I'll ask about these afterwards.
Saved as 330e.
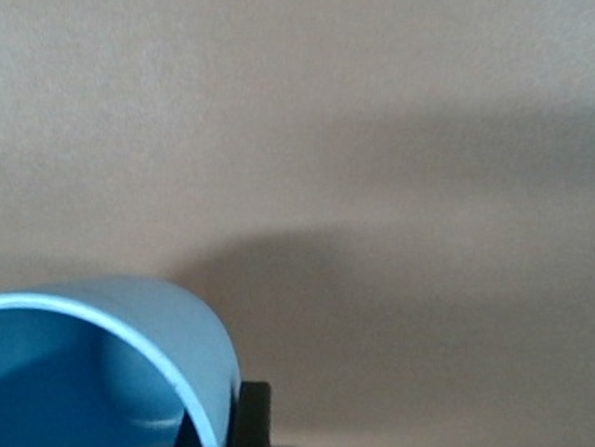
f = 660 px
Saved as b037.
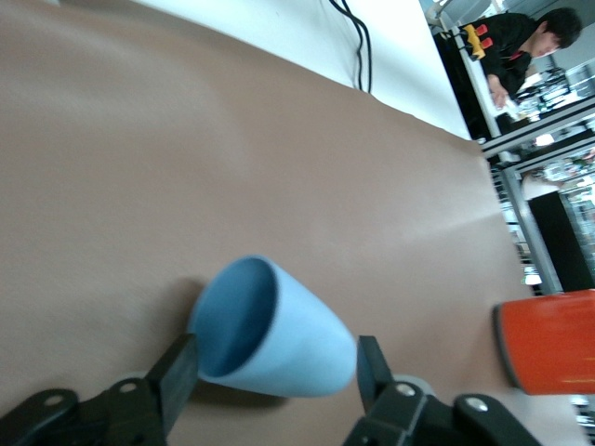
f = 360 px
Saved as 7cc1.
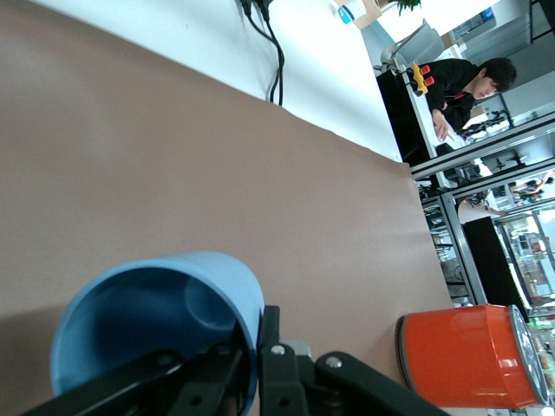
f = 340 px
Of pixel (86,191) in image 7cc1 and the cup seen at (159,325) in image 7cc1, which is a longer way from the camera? Probably pixel (86,191) in image 7cc1.
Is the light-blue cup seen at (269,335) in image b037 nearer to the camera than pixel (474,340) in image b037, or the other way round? The light-blue cup seen at (269,335) in image b037 is closest.
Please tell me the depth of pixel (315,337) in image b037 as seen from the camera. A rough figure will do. I'd say 21 centimeters.
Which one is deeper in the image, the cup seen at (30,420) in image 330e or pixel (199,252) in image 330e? Pixel (199,252) in image 330e, it's more distant.
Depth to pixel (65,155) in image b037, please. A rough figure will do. That's 21 centimeters.
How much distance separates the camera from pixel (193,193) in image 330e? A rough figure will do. Maybe 24 centimeters.
